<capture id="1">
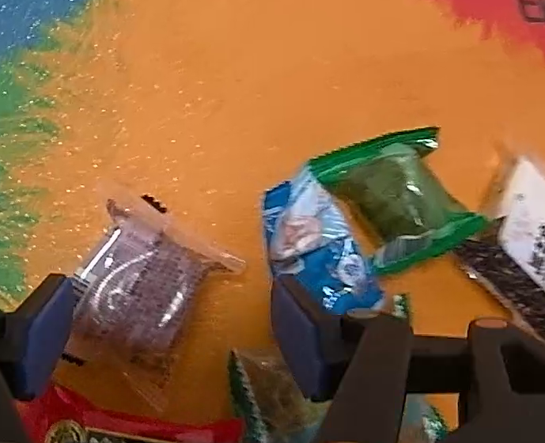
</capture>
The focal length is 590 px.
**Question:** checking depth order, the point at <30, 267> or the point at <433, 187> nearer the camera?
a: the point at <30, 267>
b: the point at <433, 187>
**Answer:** a

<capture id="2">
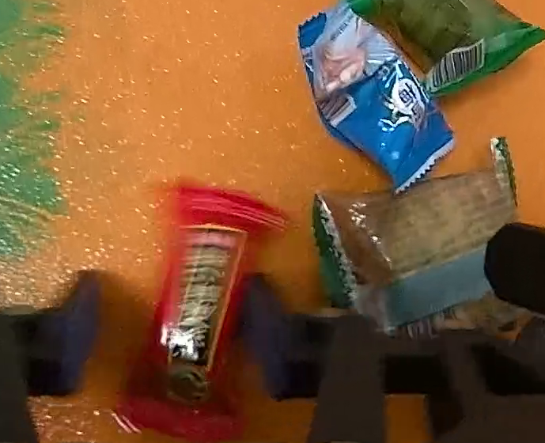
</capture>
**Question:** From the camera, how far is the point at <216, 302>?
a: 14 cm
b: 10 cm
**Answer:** a

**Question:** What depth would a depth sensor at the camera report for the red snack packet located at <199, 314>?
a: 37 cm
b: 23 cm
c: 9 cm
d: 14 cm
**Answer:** d

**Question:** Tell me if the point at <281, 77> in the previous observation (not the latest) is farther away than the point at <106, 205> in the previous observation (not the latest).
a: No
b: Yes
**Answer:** b

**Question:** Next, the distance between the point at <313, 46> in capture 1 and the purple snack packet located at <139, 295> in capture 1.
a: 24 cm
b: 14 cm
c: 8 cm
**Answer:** b

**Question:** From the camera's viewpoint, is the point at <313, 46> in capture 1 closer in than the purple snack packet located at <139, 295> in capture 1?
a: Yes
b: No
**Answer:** b

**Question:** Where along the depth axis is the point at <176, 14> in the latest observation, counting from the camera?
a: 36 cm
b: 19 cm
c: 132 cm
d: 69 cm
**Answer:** b

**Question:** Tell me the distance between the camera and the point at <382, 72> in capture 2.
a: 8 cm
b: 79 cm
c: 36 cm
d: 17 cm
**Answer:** d

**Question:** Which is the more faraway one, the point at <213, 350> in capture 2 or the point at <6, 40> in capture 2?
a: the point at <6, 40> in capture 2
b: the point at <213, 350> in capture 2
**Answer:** a

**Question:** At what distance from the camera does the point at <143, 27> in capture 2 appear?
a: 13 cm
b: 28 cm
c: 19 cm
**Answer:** c

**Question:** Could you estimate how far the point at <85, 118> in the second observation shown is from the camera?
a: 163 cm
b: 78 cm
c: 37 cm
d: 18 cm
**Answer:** d

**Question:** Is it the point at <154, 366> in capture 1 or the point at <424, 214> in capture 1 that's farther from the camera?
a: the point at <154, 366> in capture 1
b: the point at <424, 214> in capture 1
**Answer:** b

